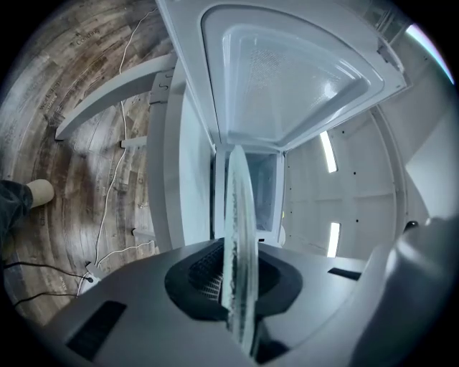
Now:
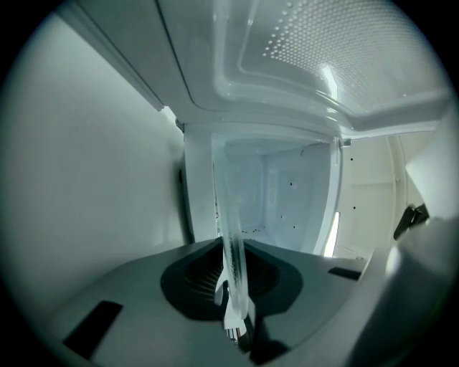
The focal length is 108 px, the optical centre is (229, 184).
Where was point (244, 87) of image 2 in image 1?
[233, 141]
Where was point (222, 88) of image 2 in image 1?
[228, 141]
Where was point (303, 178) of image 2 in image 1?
[270, 173]
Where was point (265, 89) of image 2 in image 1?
[238, 140]
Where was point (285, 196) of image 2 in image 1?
[266, 186]
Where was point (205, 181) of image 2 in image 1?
[222, 166]
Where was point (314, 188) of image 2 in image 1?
[272, 176]
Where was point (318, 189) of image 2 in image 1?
[273, 176]
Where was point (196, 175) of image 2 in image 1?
[219, 163]
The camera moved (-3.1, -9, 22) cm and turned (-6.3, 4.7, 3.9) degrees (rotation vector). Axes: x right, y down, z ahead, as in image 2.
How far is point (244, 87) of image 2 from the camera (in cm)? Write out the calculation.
Match in image 1: (233, 141)
Lens distortion: too large to triangulate
Depth ≈ 5.6 cm
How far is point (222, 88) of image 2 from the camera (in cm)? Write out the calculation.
Match in image 1: (228, 141)
Lens distortion: too large to triangulate
Depth ≈ 5.2 cm
